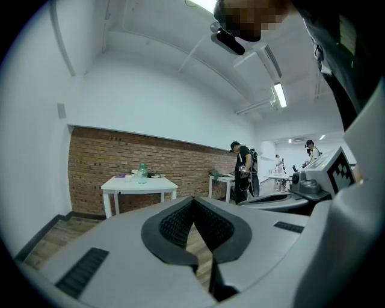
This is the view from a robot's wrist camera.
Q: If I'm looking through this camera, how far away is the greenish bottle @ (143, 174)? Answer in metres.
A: 0.982 metres
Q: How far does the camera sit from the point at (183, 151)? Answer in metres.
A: 1.817 metres
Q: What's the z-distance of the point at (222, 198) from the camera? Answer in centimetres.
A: 234.7 centimetres
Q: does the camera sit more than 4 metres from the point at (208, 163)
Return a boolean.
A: False
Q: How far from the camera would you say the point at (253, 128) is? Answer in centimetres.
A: 356.7 centimetres
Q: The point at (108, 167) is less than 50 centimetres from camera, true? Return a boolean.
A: False
